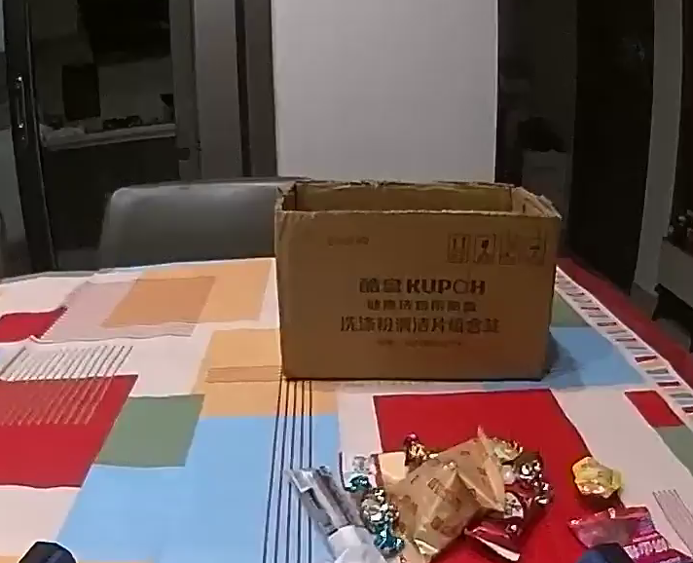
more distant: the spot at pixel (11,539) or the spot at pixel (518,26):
spot at pixel (518,26)
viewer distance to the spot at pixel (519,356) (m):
0.507
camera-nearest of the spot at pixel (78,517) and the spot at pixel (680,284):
spot at pixel (78,517)
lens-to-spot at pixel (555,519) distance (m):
0.344
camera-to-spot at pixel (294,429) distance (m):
0.448
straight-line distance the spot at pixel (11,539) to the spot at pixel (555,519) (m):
0.354
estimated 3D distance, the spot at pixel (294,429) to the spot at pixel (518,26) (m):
3.968
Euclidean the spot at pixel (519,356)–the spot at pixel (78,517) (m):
0.378
